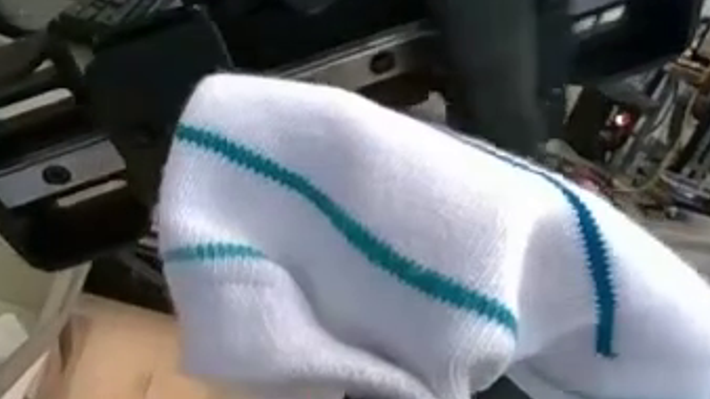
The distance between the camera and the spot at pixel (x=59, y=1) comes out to 0.98 m.
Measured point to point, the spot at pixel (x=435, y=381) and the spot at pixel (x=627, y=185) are 4.33 m apart.
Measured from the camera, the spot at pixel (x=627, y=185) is 4.11 m away.
